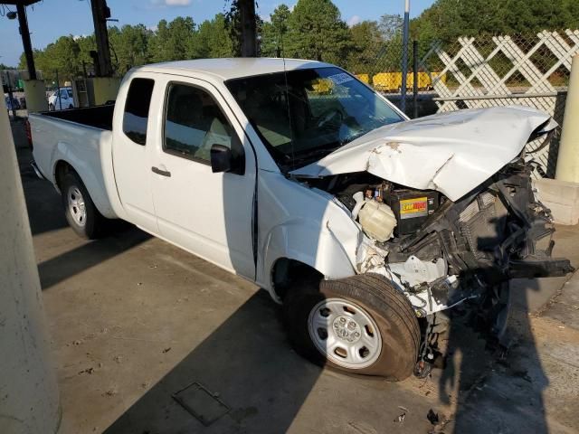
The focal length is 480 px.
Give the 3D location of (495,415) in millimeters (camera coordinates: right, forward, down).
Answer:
(1225, 2883, 1182)

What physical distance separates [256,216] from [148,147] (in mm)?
1349

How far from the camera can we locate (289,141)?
11.9ft

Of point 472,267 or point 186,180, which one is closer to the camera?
point 472,267

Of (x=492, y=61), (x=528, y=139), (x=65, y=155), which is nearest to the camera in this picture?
(x=528, y=139)

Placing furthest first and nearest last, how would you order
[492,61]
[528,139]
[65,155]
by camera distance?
[492,61] → [65,155] → [528,139]

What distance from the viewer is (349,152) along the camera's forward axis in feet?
10.5

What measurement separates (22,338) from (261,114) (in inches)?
102

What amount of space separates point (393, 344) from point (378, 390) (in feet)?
1.36

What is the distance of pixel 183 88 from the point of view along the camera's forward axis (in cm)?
396

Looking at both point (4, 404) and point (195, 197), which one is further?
point (195, 197)

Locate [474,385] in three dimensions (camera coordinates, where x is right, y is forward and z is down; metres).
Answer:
(1.20, 3.14, 1.09)

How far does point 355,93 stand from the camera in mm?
4363

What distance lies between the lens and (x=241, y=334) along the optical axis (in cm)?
376

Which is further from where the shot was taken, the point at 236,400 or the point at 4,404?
the point at 236,400

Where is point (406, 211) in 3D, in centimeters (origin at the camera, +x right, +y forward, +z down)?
(73, 304, -4)

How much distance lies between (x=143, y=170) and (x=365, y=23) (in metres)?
76.3

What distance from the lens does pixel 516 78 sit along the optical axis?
292 inches

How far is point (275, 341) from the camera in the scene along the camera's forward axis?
12.0 ft

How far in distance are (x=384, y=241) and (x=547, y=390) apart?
1.44 metres

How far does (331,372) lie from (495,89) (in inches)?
230

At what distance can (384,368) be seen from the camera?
3.03m

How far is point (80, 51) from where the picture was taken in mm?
70750
